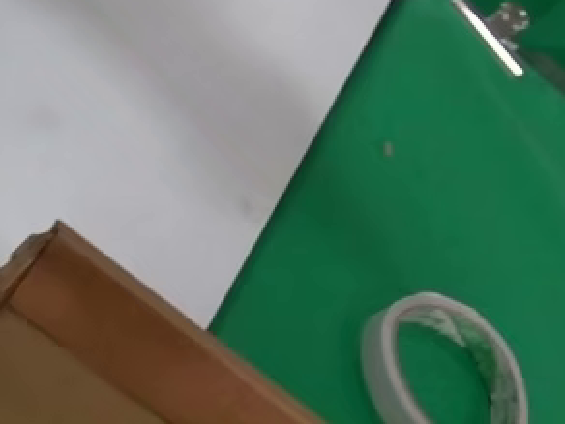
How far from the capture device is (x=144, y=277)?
310 mm

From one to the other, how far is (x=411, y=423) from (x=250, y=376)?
0.123 m

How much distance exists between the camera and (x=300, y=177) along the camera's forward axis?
15.91 inches

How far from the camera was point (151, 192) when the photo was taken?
1.103ft

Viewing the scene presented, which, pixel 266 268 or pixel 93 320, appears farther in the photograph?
pixel 266 268

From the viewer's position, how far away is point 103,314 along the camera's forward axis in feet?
0.817

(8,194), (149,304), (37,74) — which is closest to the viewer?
(149,304)

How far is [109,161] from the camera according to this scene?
331 millimetres

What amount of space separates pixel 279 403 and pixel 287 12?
11.36 inches

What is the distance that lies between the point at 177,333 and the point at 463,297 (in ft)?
0.758

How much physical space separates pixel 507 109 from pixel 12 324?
0.415 metres

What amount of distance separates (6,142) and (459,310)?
0.241 metres

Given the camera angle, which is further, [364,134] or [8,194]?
[364,134]

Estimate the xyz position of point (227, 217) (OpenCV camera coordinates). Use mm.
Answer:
(-26, 3, 357)

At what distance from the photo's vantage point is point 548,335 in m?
0.462

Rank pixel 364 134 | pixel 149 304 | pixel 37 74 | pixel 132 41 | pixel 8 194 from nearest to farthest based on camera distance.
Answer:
pixel 149 304, pixel 8 194, pixel 37 74, pixel 132 41, pixel 364 134

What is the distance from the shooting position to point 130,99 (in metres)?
0.359

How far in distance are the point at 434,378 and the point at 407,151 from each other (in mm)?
145

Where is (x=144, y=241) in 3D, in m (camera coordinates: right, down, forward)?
(-0.059, 0.012, 0.320)

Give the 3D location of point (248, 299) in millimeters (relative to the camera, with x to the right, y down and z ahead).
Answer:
(-16, 39, 340)

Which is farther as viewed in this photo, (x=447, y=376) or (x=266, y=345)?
(x=447, y=376)

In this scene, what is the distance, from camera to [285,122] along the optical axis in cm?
41.9

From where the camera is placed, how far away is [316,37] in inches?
18.89
